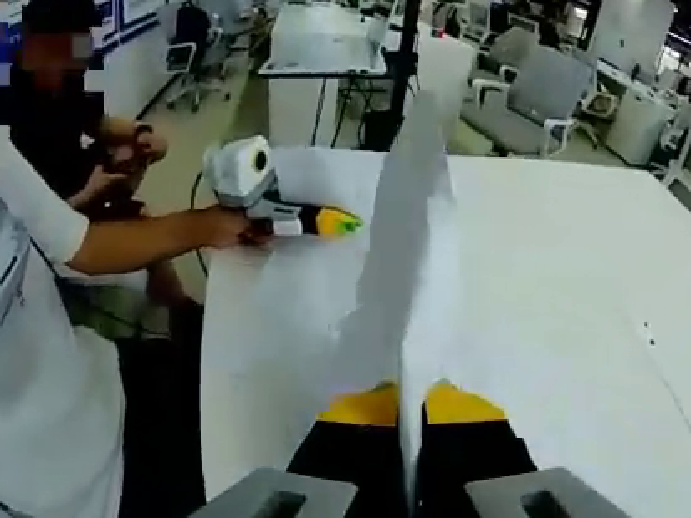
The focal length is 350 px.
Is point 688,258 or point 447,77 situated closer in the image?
point 688,258

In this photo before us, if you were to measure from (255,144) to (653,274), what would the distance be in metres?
0.688

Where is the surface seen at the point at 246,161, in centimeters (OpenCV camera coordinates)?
(-11.4, -10.6, 37.6)

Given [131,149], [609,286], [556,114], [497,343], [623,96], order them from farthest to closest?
[623,96], [556,114], [131,149], [609,286], [497,343]

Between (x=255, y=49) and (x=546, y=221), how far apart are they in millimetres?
4189

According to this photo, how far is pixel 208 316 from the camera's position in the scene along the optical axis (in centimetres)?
38.9

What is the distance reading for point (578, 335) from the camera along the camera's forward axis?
38.2 centimetres

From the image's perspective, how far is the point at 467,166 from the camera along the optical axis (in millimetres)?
664

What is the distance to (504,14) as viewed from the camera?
3174 millimetres

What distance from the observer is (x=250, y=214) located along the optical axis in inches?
15.72

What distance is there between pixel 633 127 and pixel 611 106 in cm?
33.9

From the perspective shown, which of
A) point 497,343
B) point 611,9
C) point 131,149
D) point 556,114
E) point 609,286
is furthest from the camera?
point 611,9

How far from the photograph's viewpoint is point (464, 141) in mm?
2383

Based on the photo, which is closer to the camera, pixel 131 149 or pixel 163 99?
pixel 131 149

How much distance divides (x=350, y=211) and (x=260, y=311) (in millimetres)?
156

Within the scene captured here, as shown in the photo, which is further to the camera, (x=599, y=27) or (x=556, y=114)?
(x=599, y=27)

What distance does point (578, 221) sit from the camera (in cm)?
56.1

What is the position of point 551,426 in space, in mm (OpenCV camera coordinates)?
(209, 188, 300)

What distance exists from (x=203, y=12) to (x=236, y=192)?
271.5 cm

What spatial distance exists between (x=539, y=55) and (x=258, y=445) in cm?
235.1

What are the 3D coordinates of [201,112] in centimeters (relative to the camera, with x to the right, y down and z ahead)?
(-123.2, -115.1, 255.7)

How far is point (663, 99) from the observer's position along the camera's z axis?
2.298 meters

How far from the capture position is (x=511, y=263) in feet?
1.560
